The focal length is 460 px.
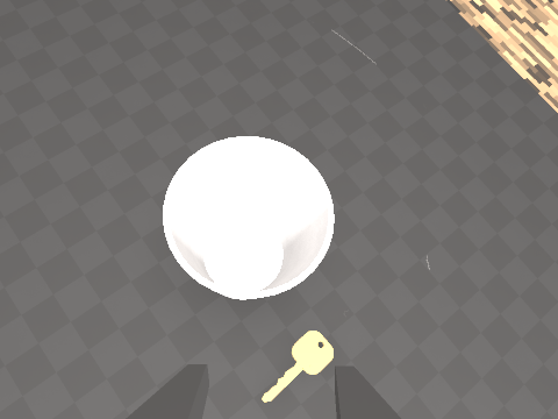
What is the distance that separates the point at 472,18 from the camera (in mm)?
1446

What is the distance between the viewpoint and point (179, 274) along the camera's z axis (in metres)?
0.29

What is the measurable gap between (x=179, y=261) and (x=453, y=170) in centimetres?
22.8

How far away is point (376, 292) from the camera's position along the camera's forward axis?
304 millimetres

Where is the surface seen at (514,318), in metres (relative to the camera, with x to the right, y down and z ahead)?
(0.160, 0.074, 0.308)

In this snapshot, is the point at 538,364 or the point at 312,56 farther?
the point at 312,56

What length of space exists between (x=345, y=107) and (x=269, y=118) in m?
0.06

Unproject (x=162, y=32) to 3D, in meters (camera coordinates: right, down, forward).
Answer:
(-0.090, -0.137, 0.354)

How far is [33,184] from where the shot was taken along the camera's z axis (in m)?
0.30

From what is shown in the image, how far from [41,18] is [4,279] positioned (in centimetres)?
19.8

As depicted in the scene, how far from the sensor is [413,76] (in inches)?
14.45

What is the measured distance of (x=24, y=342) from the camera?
0.27 meters

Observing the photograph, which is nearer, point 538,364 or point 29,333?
point 29,333

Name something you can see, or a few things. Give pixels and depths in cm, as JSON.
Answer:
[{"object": "key", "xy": [305, 361], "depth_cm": 28.1}, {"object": "cup", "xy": [248, 217], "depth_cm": 30.7}]

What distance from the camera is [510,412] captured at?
287 millimetres

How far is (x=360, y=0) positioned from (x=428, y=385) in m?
0.31

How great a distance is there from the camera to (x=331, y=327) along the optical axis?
0.961ft
